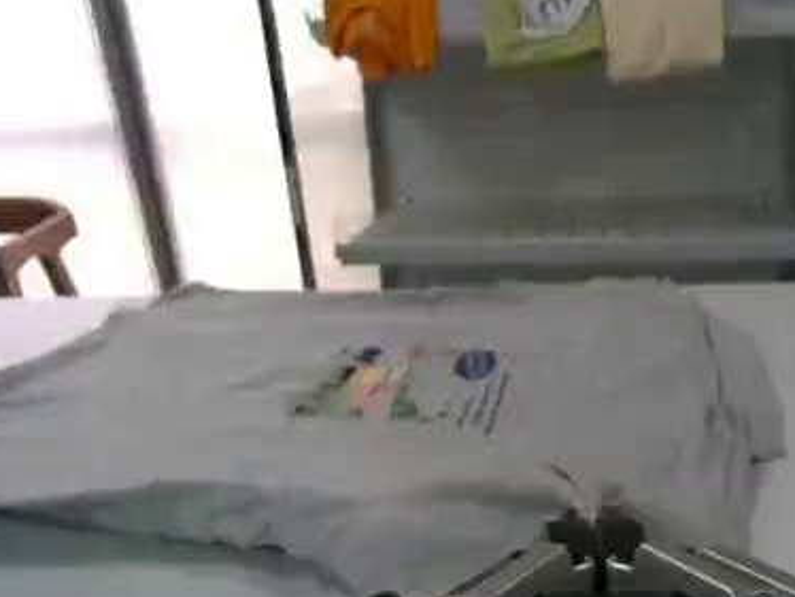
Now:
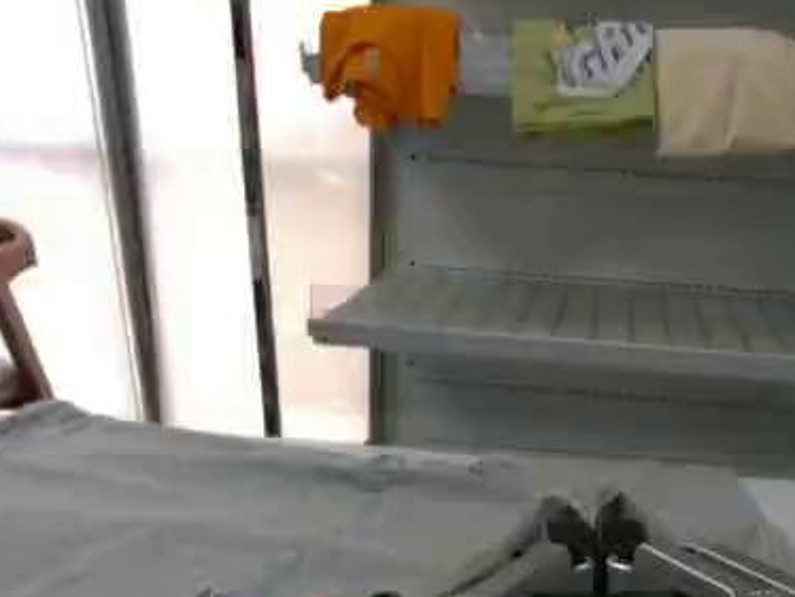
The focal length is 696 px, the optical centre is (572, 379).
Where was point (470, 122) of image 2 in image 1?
[449, 70]
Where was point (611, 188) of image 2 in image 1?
[575, 117]
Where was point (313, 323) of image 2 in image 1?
[340, 247]
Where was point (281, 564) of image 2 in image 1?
[387, 329]
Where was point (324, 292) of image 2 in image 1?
[345, 223]
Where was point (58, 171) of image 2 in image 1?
[81, 149]
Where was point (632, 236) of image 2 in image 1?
[597, 158]
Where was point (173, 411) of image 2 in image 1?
hidden
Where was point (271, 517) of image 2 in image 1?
[371, 314]
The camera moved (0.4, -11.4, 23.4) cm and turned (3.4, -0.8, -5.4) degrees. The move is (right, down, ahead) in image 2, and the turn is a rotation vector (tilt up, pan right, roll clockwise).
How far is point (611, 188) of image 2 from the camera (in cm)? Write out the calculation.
Same point in image 1: (575, 117)
Lens distortion: small
Corrected for the turn = (575, 117) rotated by (-3.4, 0.8, 5.4) degrees = (607, 165)
Parallax in y = 165 − 188 = -23 px
Pixels from centre = 165 − 379 = -214 px
Depth = (focal length × move down − pixels from centre × move ahead) ÷ parallax = (696 × (-11.4) − (-214) × 23.4) ÷ (-23) = (-7934.4 − (-5007.6)) ÷ (-23) = -2926.8 ÷ (-23) = 127.3 cm
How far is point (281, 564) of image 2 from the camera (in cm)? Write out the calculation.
Same point in image 1: (387, 329)
Lens distortion: small
Corrected for the turn = (387, 329) rotated by (-3.4, 0.8, 5.4) degrees = (401, 354)
Parallax in y = 354 − 564 = -210 px
Pixels from centre = 354 − 379 = -25 px
Depth = (focal length × move down − pixels from centre × move ahead) ÷ parallax = (696 × (-11.4) − (-25) × 23.4) ÷ (-210) = (-7934.4 − (-585)) ÷ (-210) = -7349.4 ÷ (-210) = 35.0 cm
